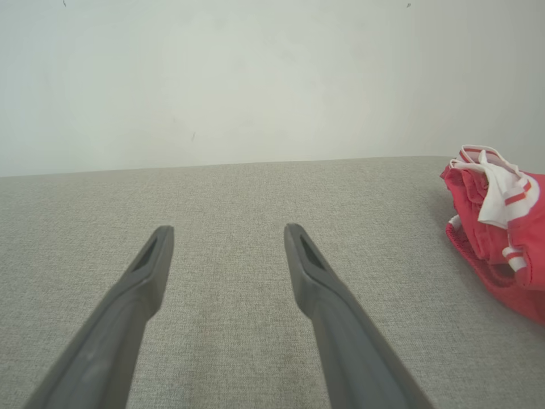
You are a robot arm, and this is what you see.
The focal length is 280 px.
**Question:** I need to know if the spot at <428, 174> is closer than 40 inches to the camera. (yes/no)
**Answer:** Yes.

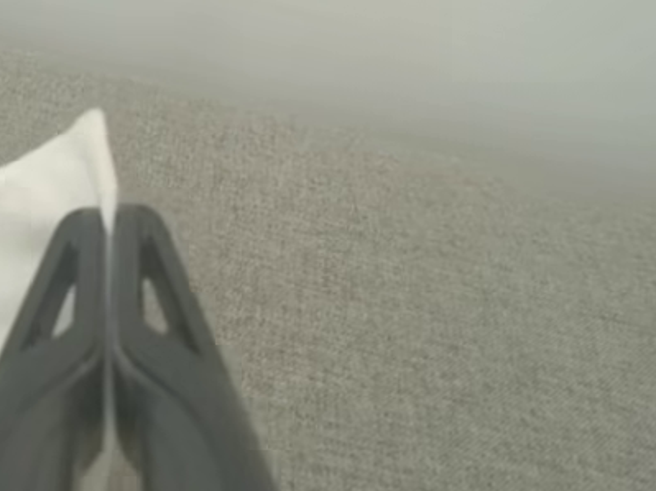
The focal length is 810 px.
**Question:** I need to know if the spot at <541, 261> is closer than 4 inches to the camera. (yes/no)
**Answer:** No.

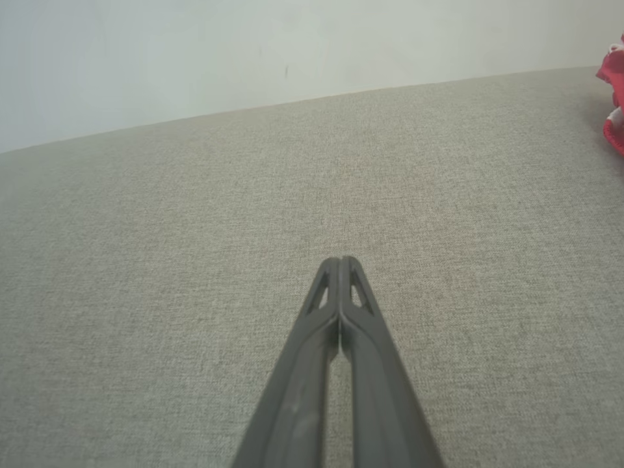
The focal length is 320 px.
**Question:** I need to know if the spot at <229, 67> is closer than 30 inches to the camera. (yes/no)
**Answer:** Yes.

